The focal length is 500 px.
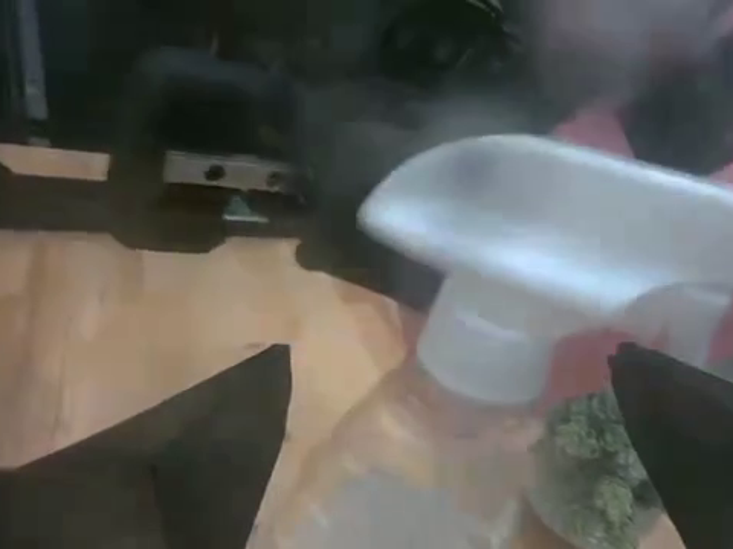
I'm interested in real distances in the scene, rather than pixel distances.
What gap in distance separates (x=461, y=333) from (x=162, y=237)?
0.343 ft

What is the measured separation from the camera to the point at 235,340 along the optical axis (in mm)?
435

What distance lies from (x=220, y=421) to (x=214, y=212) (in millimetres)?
103

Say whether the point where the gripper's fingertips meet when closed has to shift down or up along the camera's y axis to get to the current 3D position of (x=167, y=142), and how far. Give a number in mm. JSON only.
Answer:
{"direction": "up", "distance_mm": 56}

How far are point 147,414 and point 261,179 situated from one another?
0.104m

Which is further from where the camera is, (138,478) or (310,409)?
(310,409)

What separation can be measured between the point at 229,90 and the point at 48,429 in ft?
0.940

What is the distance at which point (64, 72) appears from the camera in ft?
3.616

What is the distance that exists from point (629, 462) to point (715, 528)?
220 millimetres

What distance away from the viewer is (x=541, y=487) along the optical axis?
304 mm

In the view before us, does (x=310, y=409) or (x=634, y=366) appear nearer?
(x=634, y=366)

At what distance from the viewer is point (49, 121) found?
3.827ft

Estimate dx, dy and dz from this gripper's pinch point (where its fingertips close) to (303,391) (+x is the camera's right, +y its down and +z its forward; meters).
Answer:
(-0.070, 0.075, 0.297)

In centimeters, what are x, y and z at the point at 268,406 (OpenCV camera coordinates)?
(-1.8, 2.4, 9.2)

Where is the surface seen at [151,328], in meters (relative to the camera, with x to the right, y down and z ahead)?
(-0.177, 0.045, 0.424)

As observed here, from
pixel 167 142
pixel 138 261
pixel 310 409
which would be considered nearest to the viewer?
pixel 167 142

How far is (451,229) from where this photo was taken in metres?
0.104

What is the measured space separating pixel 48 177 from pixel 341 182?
501mm

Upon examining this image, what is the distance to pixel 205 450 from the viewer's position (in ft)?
0.232

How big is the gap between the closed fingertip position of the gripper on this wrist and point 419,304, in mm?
57

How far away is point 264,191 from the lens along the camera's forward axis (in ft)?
0.547

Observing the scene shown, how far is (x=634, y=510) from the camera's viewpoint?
27.9 centimetres

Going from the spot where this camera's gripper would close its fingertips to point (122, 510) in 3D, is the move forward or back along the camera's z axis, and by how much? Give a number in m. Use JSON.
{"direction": "back", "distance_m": 0.053}

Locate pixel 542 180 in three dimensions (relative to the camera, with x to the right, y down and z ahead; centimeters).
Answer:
(3.6, -1.9, 9.8)

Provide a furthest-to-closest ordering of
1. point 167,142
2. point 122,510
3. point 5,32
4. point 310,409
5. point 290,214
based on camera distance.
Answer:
1. point 5,32
2. point 310,409
3. point 290,214
4. point 167,142
5. point 122,510

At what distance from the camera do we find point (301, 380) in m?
0.414
